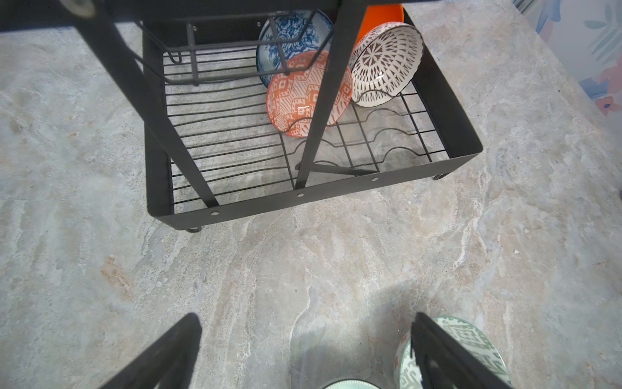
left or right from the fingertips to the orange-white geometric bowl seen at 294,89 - left
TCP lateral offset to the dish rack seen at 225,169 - left by 111 mm
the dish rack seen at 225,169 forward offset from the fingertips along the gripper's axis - 236 mm
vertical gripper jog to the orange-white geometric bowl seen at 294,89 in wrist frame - up by 78 mm
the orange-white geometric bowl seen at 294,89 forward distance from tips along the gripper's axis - 291 mm
